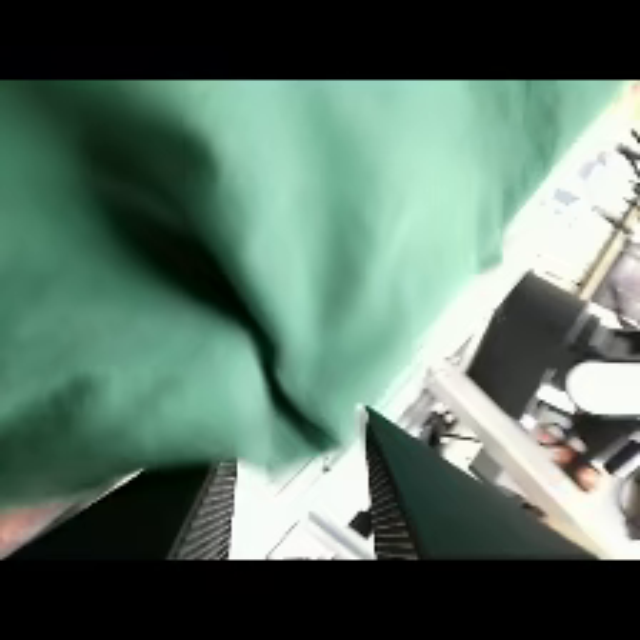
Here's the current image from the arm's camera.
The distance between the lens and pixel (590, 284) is 112.4 inches.
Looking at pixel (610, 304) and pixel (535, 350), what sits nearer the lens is pixel (535, 350).
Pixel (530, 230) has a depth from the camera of 28.2 inches.
